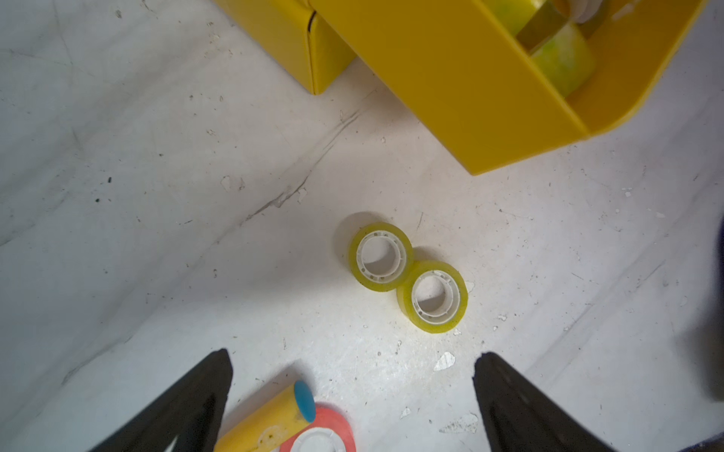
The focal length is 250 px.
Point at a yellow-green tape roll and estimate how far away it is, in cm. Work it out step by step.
Location: (436, 314)
Edges: (415, 325), (453, 267)
Size in pixels = sqrt((453 - 415)^2 + (325 - 267)^2) = 69 px
True size: about 4.7 cm
Distance from the camera = focal length * true size / size in pixels = 250 * 4.7 / 69 = 17.0 cm
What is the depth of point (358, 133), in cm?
20.3
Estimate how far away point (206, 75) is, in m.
0.193
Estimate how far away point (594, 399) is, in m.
0.208
